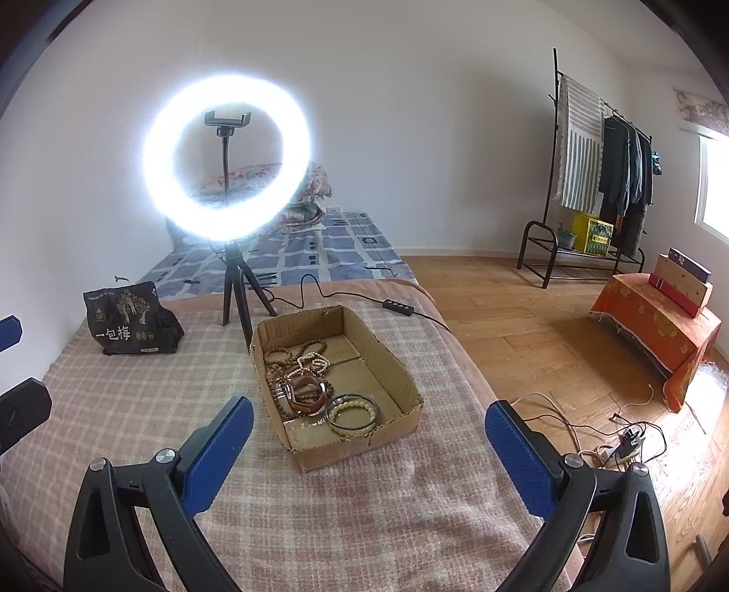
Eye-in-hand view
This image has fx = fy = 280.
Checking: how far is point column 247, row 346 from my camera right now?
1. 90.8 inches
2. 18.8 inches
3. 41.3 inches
2. 18.8 inches
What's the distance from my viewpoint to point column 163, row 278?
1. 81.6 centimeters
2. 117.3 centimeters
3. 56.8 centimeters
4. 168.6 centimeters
1. 81.6 centimeters
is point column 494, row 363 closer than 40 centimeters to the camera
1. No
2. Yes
1. No
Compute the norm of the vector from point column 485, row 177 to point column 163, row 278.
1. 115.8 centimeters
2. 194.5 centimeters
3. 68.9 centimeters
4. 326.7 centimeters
2. 194.5 centimeters
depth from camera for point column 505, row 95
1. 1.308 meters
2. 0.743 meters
1. 1.308 meters
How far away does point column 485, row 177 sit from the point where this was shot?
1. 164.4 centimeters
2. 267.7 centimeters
1. 164.4 centimeters
